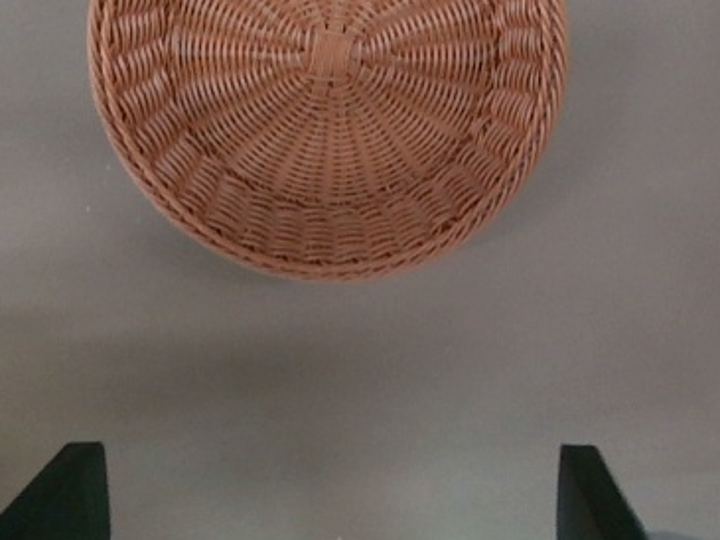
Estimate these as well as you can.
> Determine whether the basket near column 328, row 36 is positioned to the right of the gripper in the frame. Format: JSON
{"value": false}
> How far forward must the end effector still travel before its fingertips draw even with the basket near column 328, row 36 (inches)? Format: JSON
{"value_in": 14.3}
